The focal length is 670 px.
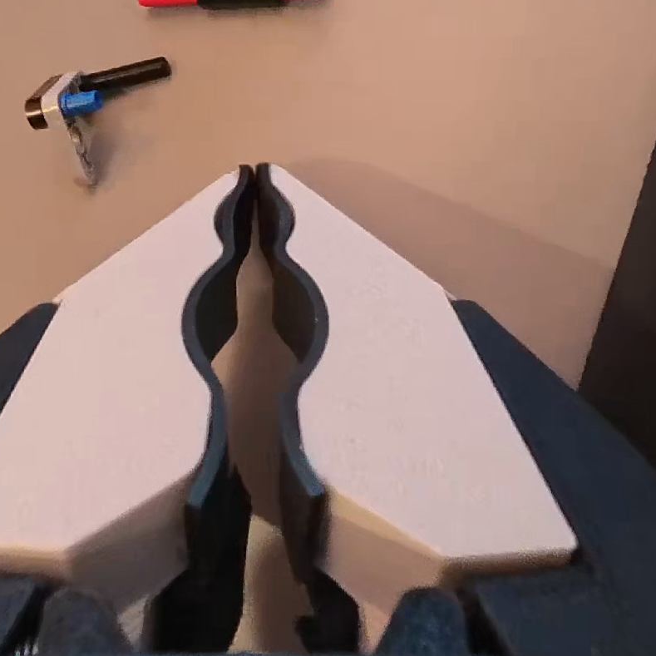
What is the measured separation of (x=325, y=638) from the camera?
14.0cm

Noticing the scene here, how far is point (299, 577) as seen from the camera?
5.54 inches

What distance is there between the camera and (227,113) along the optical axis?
0.502 ft

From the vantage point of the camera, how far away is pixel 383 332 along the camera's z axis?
0.092 meters

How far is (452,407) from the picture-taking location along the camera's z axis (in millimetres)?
83

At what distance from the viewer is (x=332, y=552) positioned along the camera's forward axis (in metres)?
0.075

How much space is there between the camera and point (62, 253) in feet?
0.521
